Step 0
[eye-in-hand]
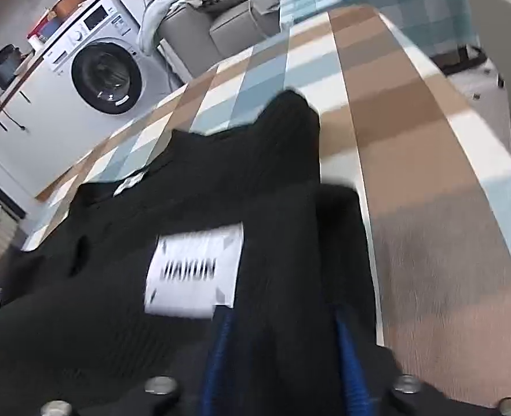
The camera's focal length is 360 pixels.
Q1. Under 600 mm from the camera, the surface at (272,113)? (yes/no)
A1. Yes.

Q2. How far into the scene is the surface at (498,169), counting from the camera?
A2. ~165 mm.

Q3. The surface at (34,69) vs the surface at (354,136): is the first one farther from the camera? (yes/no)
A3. Yes.

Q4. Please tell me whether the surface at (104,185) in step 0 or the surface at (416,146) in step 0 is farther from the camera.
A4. The surface at (104,185) in step 0.

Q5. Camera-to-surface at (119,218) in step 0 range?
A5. ~357 mm.

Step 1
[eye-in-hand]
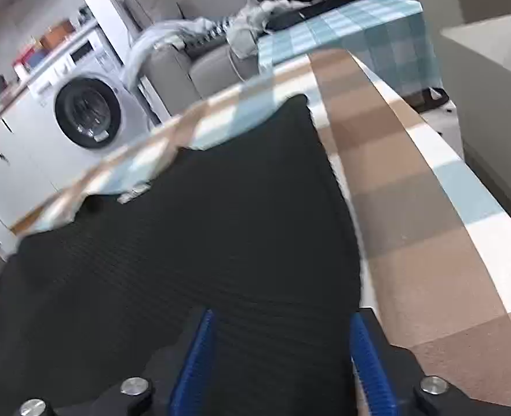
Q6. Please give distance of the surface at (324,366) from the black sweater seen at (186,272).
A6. ~142 mm.

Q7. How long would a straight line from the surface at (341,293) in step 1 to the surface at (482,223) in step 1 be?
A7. ~102 mm.

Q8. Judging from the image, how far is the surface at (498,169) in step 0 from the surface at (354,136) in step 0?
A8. ~113 mm.

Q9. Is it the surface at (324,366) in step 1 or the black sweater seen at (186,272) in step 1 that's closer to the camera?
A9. The surface at (324,366) in step 1.

